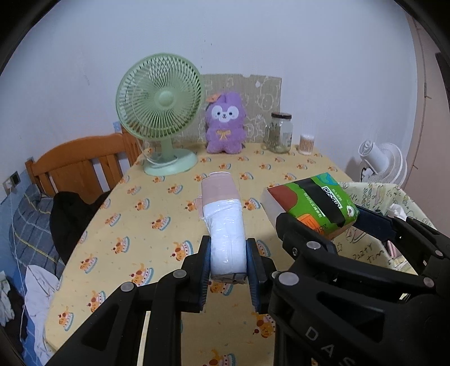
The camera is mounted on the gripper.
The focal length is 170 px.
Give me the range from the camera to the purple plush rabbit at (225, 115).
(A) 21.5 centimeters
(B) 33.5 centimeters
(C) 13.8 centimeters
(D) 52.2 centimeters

D

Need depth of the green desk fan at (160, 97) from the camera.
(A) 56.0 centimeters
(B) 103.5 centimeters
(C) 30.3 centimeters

C

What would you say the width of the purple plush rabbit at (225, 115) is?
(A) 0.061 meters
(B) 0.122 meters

B

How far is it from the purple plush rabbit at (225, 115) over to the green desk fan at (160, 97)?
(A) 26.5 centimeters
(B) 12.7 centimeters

A

